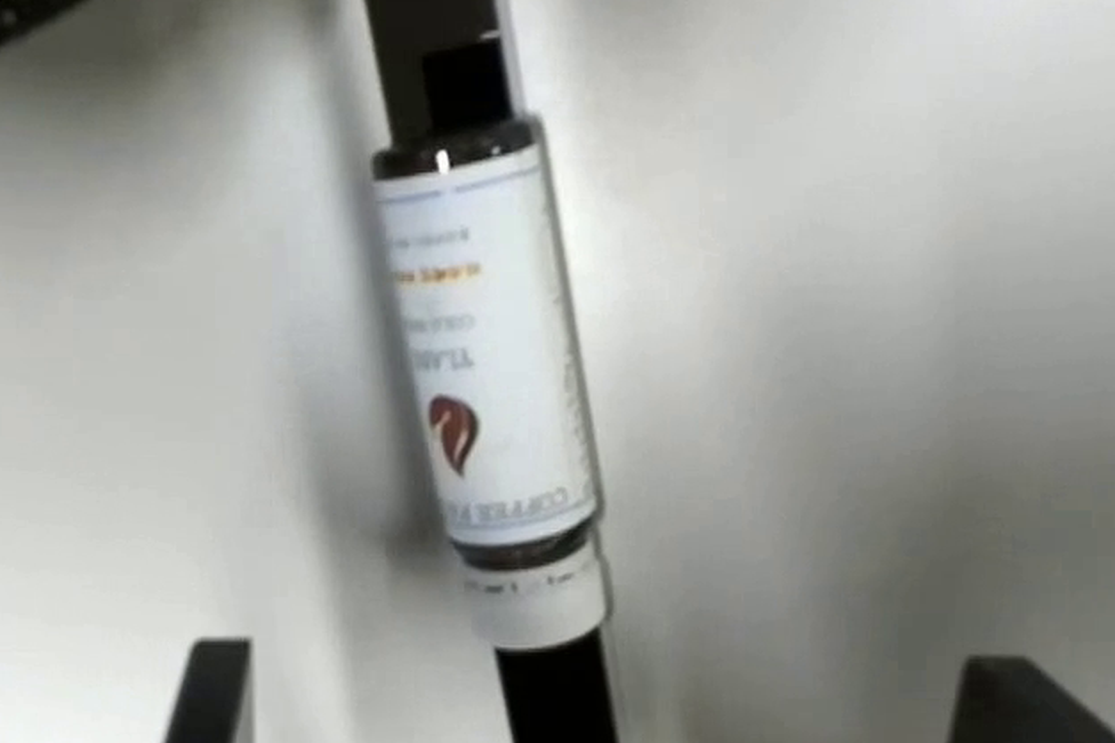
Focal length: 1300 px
**how wide the bottle is, in inches? Return JSON.**
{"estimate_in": 1.0}

**what length is the bottle
(in inches) Return JSON.**
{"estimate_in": 3.6}

**Compute the depth of the bottle in camera coordinates. (in inches) Return JSON.**
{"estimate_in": 7.1}

